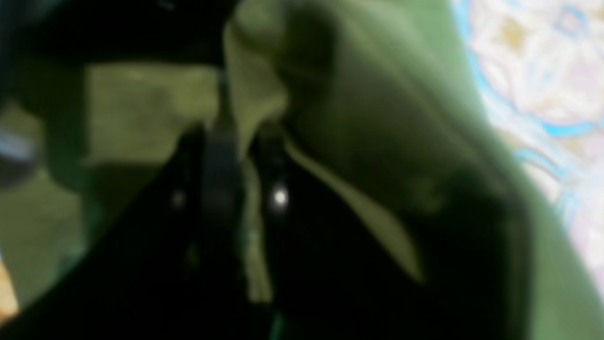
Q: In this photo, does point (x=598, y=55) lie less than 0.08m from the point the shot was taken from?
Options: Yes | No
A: No
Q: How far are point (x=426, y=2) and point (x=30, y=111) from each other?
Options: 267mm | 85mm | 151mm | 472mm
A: 151mm
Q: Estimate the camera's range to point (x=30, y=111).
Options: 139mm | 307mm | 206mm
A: 139mm
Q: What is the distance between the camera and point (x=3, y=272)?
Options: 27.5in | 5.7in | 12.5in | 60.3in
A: 5.7in
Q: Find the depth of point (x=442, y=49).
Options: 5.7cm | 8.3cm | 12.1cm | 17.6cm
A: 17.6cm
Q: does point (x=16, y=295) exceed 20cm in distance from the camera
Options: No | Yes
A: No
